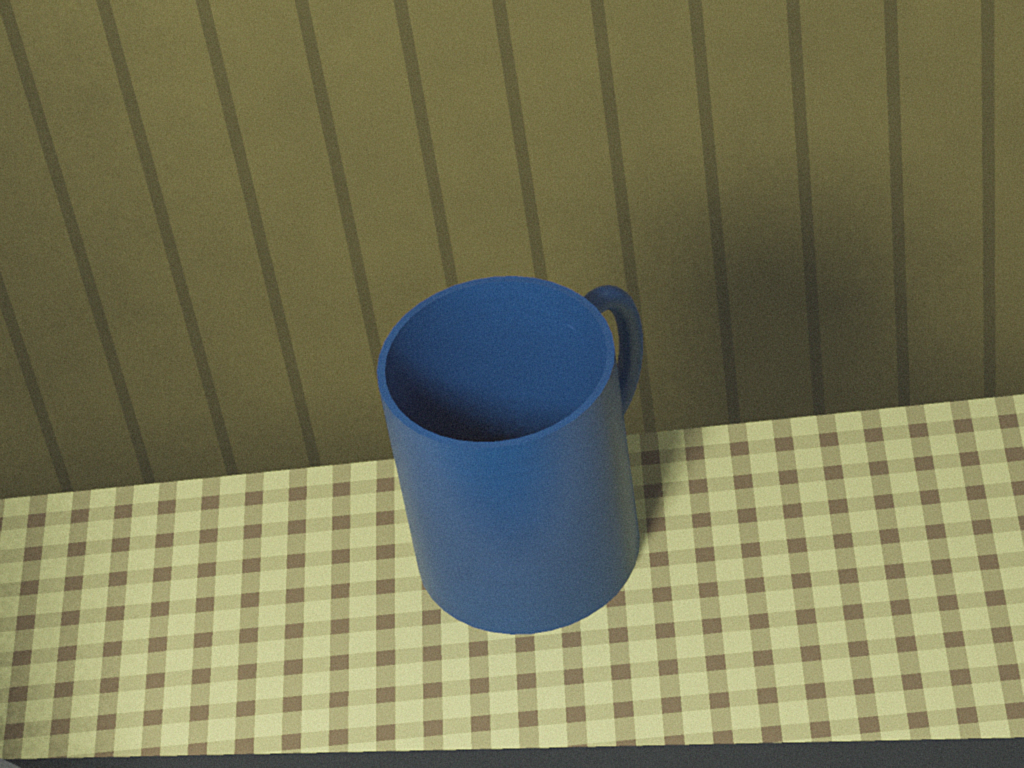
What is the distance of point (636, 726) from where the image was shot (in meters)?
1.161

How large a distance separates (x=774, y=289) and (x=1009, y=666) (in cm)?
52.6

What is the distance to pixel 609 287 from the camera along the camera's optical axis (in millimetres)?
1197

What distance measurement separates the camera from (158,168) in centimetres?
158.2

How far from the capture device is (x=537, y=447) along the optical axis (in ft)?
3.688

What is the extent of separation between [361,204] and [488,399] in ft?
1.302

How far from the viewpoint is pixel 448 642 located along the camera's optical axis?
1201 mm

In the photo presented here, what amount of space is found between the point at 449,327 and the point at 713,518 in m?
0.137

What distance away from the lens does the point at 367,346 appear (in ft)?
5.515

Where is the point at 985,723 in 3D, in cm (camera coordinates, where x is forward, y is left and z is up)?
(114.3, -17.9, -12.8)

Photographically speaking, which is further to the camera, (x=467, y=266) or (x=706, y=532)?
(x=467, y=266)

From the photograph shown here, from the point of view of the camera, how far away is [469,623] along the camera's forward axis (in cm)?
120.4

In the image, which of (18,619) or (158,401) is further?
(158,401)

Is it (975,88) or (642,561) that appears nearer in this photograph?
(642,561)

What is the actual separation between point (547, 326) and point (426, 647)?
0.448 feet

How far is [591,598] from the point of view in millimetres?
1196

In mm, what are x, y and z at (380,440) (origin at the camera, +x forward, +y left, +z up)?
(1736, 76, -32)
